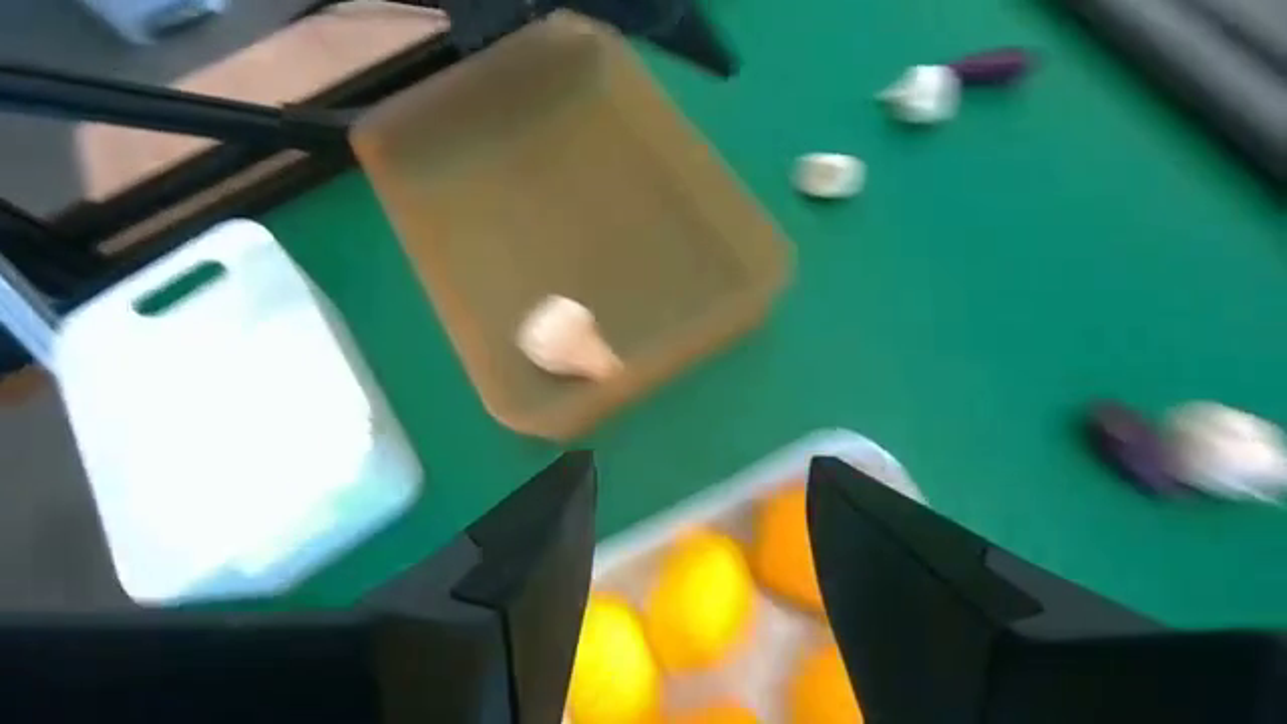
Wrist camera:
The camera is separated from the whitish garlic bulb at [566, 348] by 38.5 centimeters.
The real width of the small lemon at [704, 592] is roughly 4.8 centimeters.
